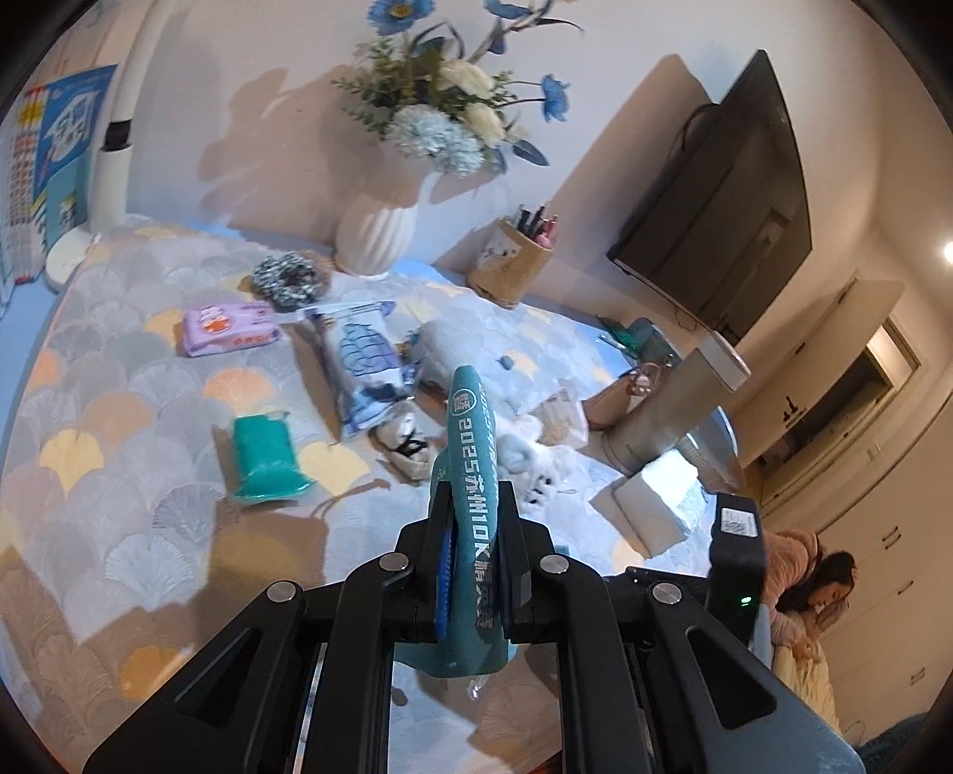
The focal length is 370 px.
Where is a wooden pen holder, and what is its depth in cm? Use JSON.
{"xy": [511, 259], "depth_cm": 49.4}
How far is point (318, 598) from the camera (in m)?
0.068
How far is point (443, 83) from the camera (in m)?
0.259
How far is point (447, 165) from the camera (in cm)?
31.6
